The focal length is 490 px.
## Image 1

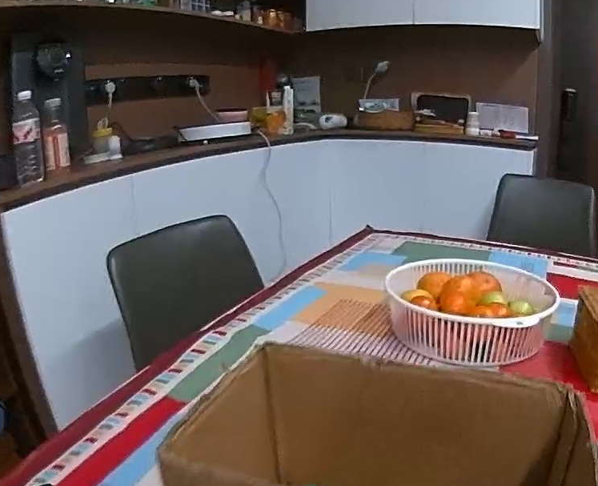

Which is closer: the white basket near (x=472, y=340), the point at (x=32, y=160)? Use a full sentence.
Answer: For the white basket near (x=472, y=340) versus the point at (x=32, y=160), closer to the camera is the white basket near (x=472, y=340).
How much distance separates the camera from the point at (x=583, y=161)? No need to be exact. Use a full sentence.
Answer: The distance from the camera to the point at (x=583, y=161) is 214 centimetres.
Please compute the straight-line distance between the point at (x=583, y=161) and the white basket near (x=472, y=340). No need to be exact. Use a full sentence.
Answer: The distance from the point at (x=583, y=161) to the white basket near (x=472, y=340) is 203 centimetres.
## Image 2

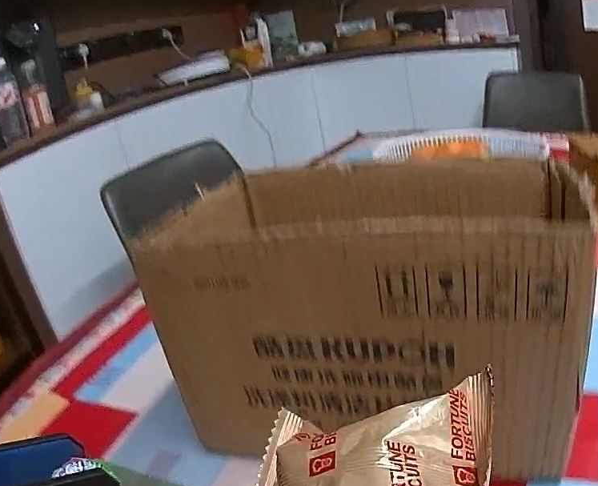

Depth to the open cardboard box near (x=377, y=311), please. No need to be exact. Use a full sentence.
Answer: From the lens, the open cardboard box near (x=377, y=311) is about 22 centimetres away.
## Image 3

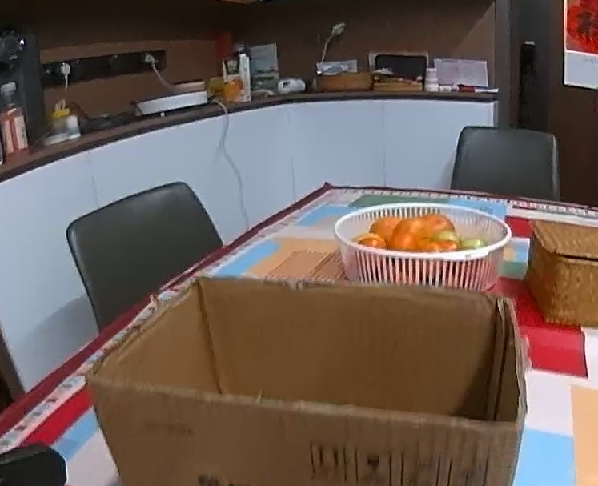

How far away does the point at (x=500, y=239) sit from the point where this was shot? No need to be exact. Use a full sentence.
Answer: The distance from the camera to the point at (x=500, y=239) is 68 centimetres.
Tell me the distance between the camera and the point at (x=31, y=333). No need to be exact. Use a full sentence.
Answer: The distance from the camera to the point at (x=31, y=333) comes out to 107 centimetres.
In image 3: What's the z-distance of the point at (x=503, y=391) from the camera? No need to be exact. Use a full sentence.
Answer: Looking through the camera, the point at (x=503, y=391) is about 26 centimetres away.
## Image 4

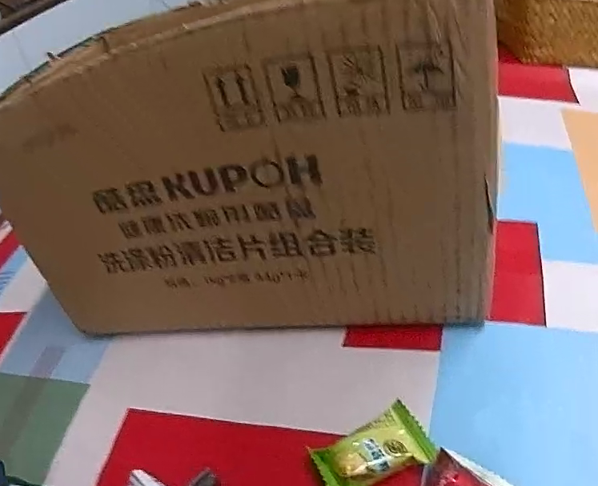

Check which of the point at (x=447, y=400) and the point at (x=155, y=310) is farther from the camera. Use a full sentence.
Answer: Between the point at (x=447, y=400) and the point at (x=155, y=310), the more distant from the lens is the point at (x=155, y=310).
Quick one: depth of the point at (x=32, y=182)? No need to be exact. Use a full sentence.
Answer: From the lens, the point at (x=32, y=182) is about 21 centimetres away.
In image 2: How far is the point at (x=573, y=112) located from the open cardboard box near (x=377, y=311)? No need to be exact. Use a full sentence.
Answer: Measured point to point, the point at (x=573, y=112) and the open cardboard box near (x=377, y=311) are 168 centimetres apart.
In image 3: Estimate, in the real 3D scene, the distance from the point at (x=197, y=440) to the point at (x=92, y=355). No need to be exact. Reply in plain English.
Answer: Straight-line distance, the point at (x=197, y=440) to the point at (x=92, y=355): 42 centimetres.
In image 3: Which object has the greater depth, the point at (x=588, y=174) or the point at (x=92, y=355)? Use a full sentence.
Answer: Between the point at (x=588, y=174) and the point at (x=92, y=355), the one lying at greater depth is the point at (x=588, y=174).
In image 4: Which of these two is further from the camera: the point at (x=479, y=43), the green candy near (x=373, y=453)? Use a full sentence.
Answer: Of the point at (x=479, y=43) and the green candy near (x=373, y=453), the more distant from the viewpoint is the green candy near (x=373, y=453).
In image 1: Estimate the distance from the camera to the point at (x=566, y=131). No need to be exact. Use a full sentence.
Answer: From the lens, the point at (x=566, y=131) is about 215 centimetres away.
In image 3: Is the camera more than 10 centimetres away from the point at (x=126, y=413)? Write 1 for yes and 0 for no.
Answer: 1
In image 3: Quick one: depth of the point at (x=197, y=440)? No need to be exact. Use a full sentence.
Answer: From where the picture was taken, the point at (x=197, y=440) is about 23 centimetres away.
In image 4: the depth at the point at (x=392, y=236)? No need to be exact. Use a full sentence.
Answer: Looking through the camera, the point at (x=392, y=236) is about 19 centimetres away.
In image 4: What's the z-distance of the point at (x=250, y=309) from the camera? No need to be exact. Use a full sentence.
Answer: Along the camera's viewing axis, the point at (x=250, y=309) is 24 centimetres out.
